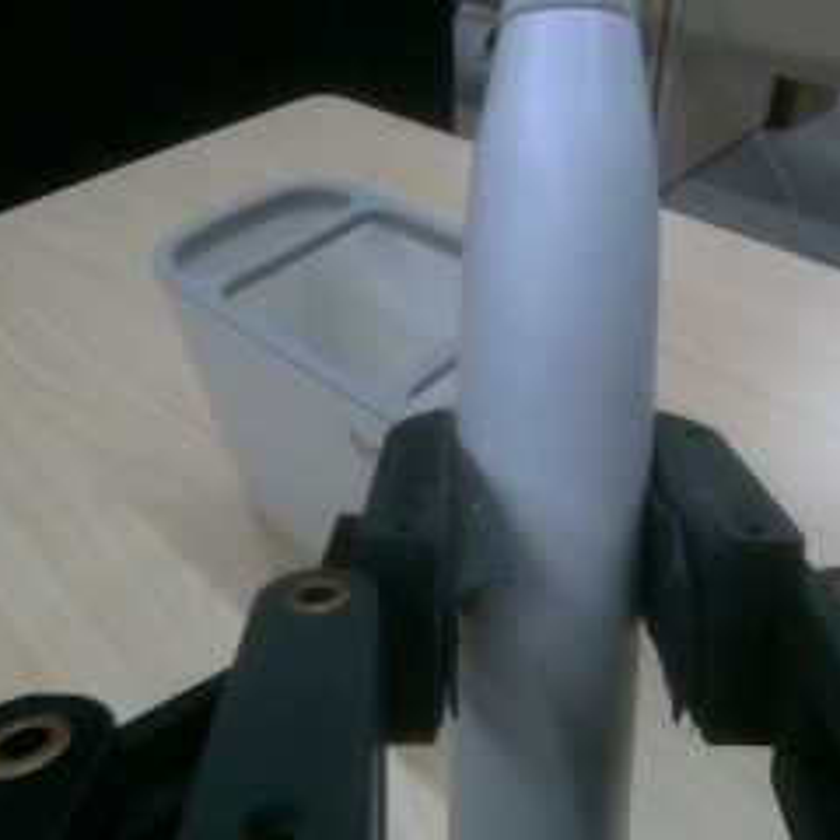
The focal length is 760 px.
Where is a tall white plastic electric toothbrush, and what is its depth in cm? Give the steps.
Location: (554, 390)
Endpoints: (459, 417), (651, 423)
Size in pixels = sqrt((651 - 459)^2 + (423 - 417)^2) = 192 px
Physical size: about 2.3 cm
Depth = focal length * physical size / size in pixels = 760 * 2.3 / 192 = 9.1 cm
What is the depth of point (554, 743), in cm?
9.0
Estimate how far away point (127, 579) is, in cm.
28.6
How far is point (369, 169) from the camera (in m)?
0.53
